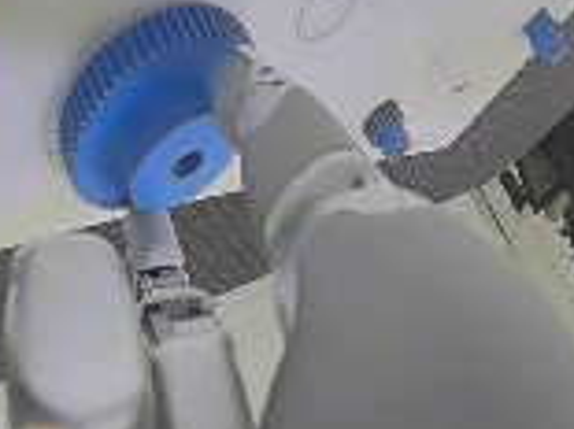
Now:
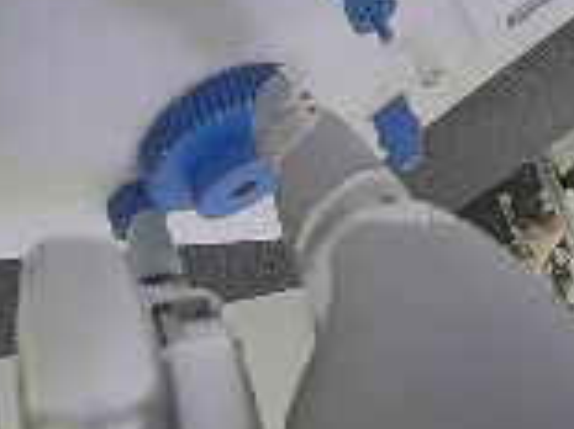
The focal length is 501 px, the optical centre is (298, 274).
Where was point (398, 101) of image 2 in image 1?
[540, 13]
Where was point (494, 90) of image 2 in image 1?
out of view
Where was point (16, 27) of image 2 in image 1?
out of view
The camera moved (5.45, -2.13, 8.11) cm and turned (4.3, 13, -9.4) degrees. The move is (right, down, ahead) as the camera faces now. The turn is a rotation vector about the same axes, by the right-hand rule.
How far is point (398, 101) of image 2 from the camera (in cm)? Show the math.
Match in image 1: (540, 13)
Lens distortion: too large to triangulate
Estimated depth ≈ 22.2 cm
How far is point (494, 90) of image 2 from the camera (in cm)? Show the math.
Match in image 1: out of view, so can't triangulate
Estimated depth ≈ 29.2 cm
